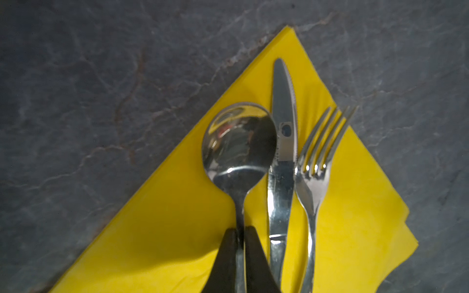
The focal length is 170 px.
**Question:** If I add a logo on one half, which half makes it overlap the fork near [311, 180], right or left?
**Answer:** Right

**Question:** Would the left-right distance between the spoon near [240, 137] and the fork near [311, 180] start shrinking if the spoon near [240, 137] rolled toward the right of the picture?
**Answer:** Yes

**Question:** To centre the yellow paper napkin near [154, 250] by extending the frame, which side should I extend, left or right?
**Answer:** Left

